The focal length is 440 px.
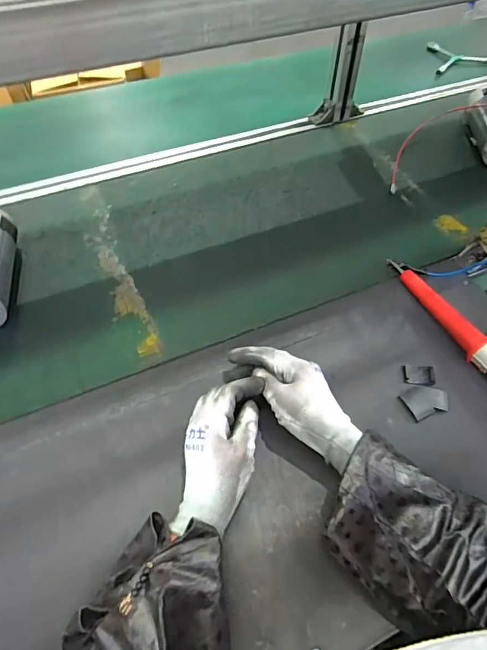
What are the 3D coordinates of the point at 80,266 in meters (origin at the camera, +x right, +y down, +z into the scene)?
(-0.245, -0.089, 0.663)

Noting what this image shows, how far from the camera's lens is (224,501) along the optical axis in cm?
40.7

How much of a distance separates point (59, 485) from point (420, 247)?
0.573m

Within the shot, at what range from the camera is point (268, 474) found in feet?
1.583

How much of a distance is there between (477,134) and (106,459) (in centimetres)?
85.5

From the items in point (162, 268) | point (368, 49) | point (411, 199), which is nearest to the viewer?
point (162, 268)

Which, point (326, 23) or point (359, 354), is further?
point (359, 354)

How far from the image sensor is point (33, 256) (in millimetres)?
670

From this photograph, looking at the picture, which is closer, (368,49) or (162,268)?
(162,268)

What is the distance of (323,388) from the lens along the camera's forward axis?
472 mm

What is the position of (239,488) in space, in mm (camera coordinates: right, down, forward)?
(-3, 148, 414)

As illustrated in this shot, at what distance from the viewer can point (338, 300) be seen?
605 millimetres

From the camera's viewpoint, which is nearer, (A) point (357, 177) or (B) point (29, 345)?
(B) point (29, 345)

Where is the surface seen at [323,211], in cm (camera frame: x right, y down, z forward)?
(13.6, -19.3, 73.1)

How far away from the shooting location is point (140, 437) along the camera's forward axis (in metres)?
0.507

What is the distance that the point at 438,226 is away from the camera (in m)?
0.705

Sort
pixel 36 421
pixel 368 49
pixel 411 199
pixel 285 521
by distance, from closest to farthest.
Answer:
pixel 285 521 < pixel 36 421 < pixel 411 199 < pixel 368 49

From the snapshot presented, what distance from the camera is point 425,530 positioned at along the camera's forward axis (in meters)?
0.401

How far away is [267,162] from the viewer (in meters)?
0.821

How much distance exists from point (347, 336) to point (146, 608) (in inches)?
14.38

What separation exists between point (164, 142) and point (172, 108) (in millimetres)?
74

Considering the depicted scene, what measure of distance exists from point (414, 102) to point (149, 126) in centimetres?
57.5

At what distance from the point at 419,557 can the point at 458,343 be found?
268 millimetres
